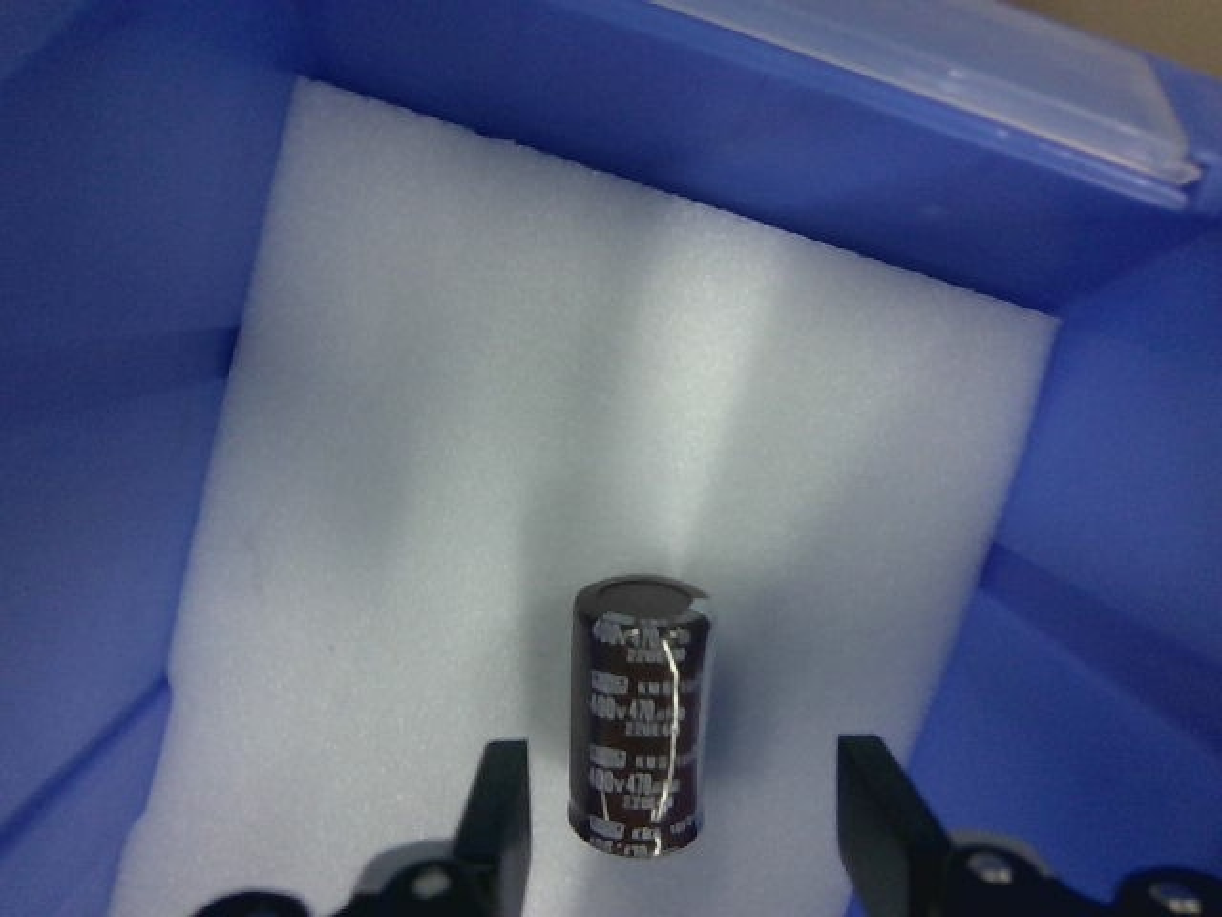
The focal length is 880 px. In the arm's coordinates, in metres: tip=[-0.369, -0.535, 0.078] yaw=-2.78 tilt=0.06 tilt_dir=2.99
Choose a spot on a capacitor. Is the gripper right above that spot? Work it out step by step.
Capacitor: pixel (642, 629)
Spot straight below the gripper: (662, 706)
Gap right in the image ≈ -0.004 m
Gap up in the image ≈ 0.018 m
Image right, in the arm's axes = (cos(yaw), sin(yaw)) = (cos(-2.78), sin(-2.78)) = (-0.935, -0.354)
Image up, in the arm's axes = (-sin(yaw), cos(yaw)) = (0.354, -0.935)
Move = gap right × image right + gap up × image up = -0.004 × (-0.935, -0.354) + 0.018 × (0.354, -0.935) = (0.010, -0.015) m
Target = tip + move = (-0.369, -0.535) + (0.010, -0.015) = (-0.359, -0.550) m
Distance to move = √(0.010² + (-0.015)²) = 0.018 m
Lined up (within 0.02 m)? 0.018 < 0.02, so yes
